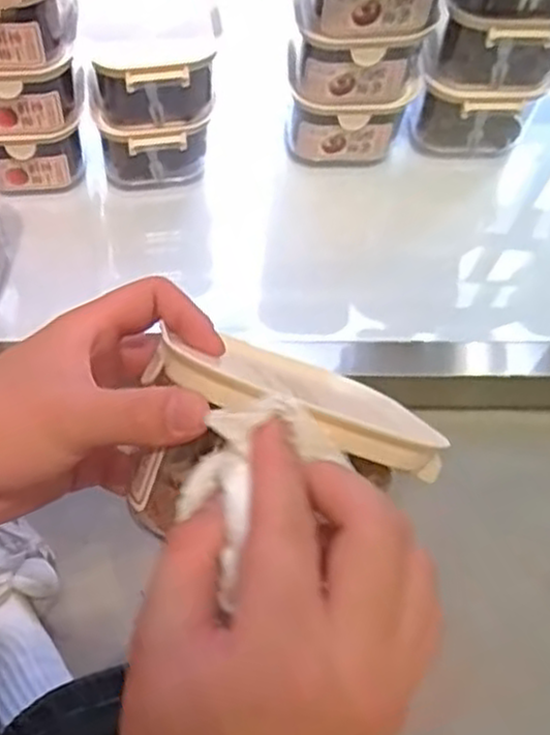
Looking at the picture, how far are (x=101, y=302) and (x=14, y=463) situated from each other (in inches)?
3.33

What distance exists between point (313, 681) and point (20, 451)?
0.462 ft

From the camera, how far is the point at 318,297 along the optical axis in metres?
0.83

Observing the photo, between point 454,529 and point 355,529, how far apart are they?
40.1 cm

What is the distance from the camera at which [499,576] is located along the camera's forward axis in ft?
1.96

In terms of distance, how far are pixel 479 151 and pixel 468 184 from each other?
30mm

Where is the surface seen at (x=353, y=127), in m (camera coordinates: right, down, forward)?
(0.061, -0.210, 0.712)

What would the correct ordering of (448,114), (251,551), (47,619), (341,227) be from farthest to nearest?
(341,227) → (448,114) → (47,619) → (251,551)

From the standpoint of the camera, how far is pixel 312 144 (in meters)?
0.74

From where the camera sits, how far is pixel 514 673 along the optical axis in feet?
1.85

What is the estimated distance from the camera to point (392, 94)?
0.69 meters

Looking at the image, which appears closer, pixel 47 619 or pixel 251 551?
pixel 251 551

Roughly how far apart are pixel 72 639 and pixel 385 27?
1.715 ft

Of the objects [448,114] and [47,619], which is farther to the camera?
[448,114]

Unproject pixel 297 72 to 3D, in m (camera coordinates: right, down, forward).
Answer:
(0.012, -0.253, 0.689)

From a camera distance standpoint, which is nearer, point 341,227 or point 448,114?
point 448,114

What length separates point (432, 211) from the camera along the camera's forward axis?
79.3 cm

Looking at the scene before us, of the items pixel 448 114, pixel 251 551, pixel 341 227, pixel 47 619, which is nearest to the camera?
pixel 251 551

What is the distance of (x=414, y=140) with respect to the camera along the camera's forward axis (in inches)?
30.23

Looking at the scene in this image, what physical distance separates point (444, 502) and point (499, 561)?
0.184 feet

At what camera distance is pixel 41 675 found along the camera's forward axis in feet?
1.51

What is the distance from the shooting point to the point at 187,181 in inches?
28.65

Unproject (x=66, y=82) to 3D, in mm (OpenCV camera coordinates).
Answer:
(-184, -247, 651)
